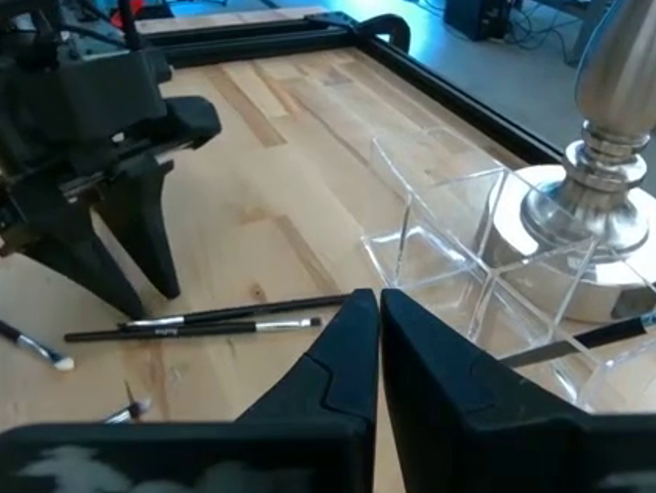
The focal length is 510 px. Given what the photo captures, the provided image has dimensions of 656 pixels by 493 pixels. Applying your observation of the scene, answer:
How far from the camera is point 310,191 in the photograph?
1.322 feet

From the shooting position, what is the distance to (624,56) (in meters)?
0.248

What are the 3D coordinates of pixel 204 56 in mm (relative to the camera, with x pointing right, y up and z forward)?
(-142, 220, 581)

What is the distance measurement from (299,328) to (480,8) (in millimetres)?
3292

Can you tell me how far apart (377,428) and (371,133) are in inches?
11.89

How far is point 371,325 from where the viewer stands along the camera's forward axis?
85 mm

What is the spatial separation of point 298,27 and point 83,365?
53.7cm

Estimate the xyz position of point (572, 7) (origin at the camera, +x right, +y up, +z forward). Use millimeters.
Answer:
(1468, 1434, 2924)

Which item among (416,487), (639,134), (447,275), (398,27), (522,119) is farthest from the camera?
(522,119)

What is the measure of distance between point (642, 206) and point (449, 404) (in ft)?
1.063

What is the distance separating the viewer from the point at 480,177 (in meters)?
0.405

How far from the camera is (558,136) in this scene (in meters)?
2.200

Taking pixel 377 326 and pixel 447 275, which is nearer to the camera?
pixel 377 326

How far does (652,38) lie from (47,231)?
31.2cm

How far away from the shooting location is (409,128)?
0.491 m

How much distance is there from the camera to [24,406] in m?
0.252

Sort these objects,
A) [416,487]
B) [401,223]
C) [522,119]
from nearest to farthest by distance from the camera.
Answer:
1. [416,487]
2. [401,223]
3. [522,119]

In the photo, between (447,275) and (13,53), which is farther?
(447,275)

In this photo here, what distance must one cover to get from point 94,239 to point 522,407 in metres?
0.254

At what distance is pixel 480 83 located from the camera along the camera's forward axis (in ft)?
8.570

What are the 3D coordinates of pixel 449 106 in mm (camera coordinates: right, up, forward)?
(129, 148, 528)

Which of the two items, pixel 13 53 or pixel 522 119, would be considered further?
pixel 522 119

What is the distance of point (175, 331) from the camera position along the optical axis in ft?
0.951
